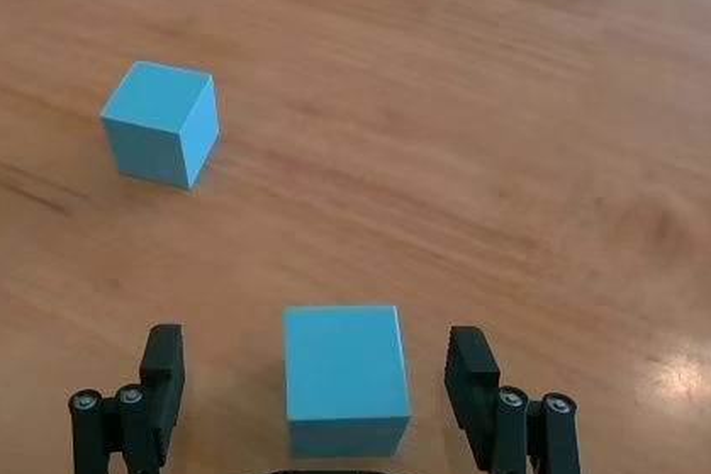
Could you tell me whether the blue block would fit into a gap 0.5 in wide? no
Find the depth of the blue block. No need to be exact. Use a full sentence. In camera coordinates, the blue block has a depth of 6 in.
